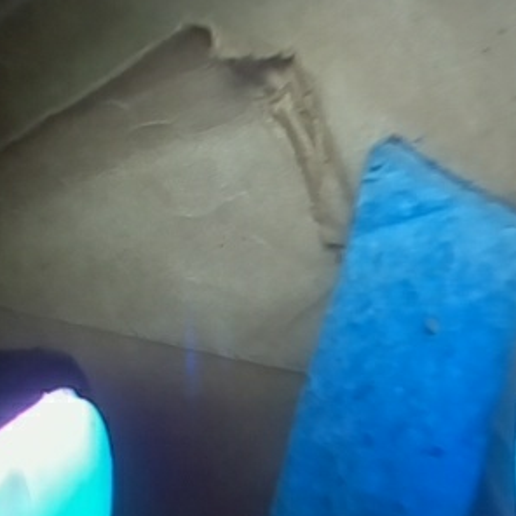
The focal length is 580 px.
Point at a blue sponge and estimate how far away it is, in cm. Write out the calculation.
Location: (410, 372)
Edges: (311, 361), (493, 411)
Size in pixels = sqrt((493 - 311)**2 + (411 - 361)**2) = 189 px
Actual size ~ 2.4 cm
Distance from the camera = focal length * actual size / size in pixels = 580 * 2.4 / 189 = 7.4 cm
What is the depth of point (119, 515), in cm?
9.7
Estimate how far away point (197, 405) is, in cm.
9.9
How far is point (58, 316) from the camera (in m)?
0.100
